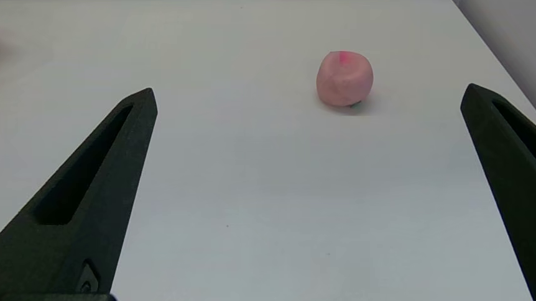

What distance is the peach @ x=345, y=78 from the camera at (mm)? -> About 393 millimeters
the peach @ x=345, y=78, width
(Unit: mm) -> About 57 millimeters
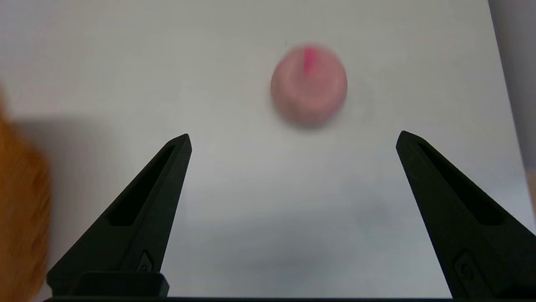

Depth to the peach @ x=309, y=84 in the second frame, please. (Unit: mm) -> About 209 millimeters
